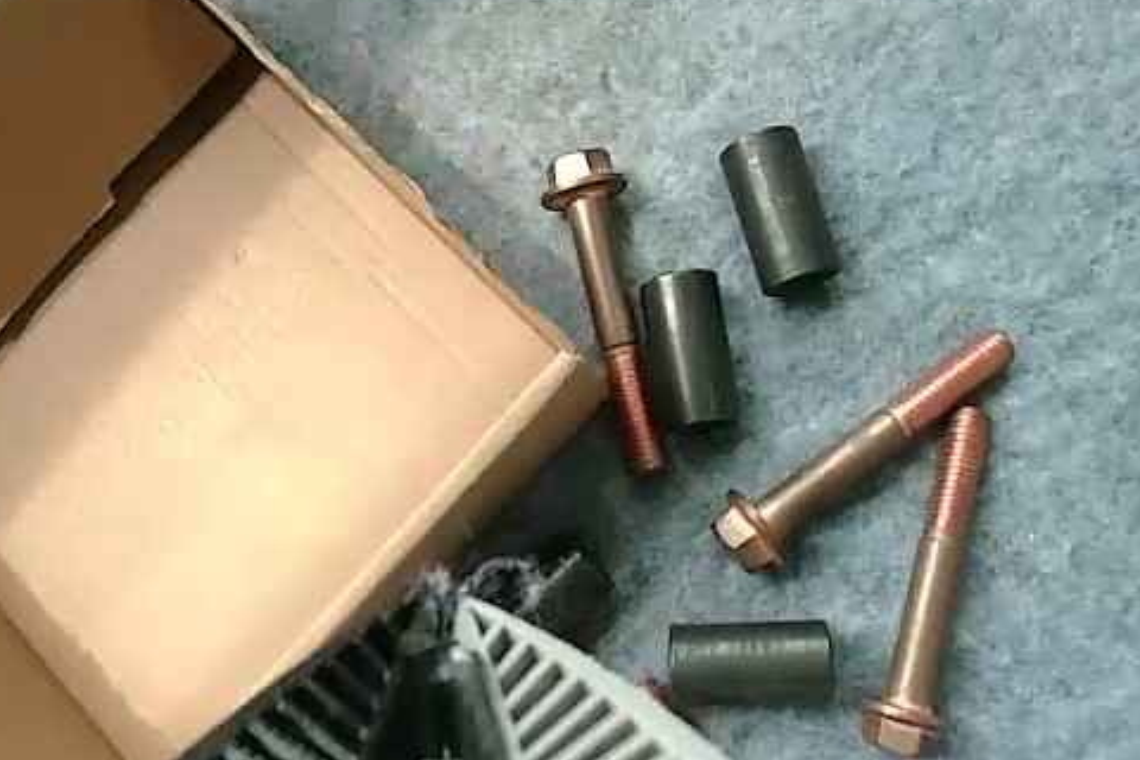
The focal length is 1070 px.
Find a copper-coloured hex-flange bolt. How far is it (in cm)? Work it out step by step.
Position in the image: (756, 528)
Endpoints: (729, 552), (966, 343)
Apparent size = √((966 - 729)² + (552 - 343)²) = 316 px
Real size ≈ 7.0 cm
Distance from the camera = focal length × real size / apparent size = 1070 × 7.0 / 316 = 23.7 cm
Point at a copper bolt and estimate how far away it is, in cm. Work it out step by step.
Position in the image: (898, 720)
Endpoints: (895, 752), (955, 411)
Apparent size = √((955 - 895)² + (752 - 411)²) = 346 px
Real size ≈ 7.5 cm
Distance from the camera = focal length × real size / apparent size = 1070 × 7.5 / 346 = 23.2 cm
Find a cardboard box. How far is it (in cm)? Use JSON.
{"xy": [129, 376], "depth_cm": 27.8}
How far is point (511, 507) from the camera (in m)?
0.257
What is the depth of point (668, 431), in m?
0.244
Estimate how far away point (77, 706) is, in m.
0.271
